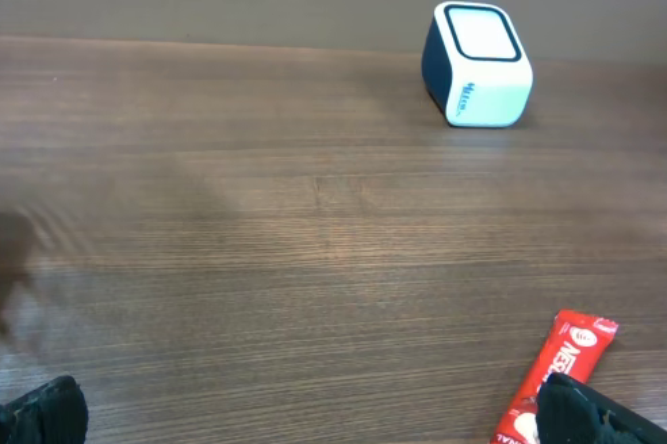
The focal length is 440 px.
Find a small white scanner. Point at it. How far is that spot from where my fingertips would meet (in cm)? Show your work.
Where the fingertips would meet: pixel (310, 400), depth ≈ 9.5 cm
Small white scanner: pixel (476, 68), depth ≈ 43.0 cm
Ahead = object depth - fingertip depth = 43.0 - 9.5 = 33.5 cm
Right of the fingertips ≈ 16.0 cm
Down from the fingertips ≈ -20.8 cm
Total distance = √(ahead² + right² + down²) = √(33.5² + 16.0² + (-20.8)²) = 42.6 cm
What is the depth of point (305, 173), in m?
0.380
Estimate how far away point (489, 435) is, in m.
0.232
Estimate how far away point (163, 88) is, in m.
0.463
